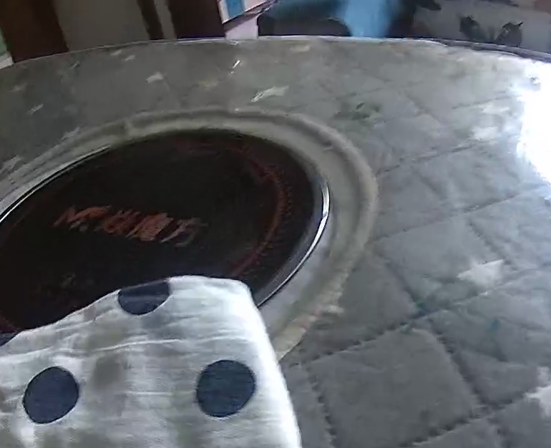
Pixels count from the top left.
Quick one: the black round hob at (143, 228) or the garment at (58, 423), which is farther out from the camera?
The black round hob
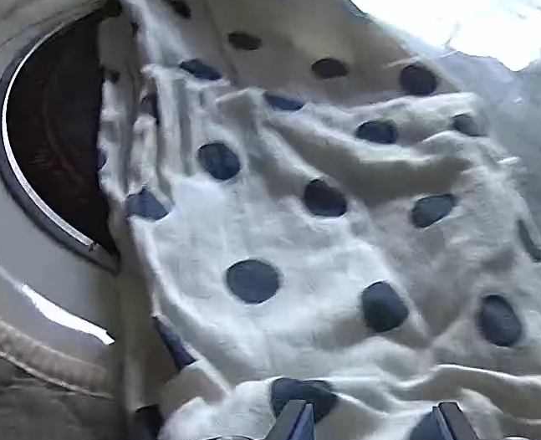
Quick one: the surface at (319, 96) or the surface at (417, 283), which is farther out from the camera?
The surface at (319, 96)
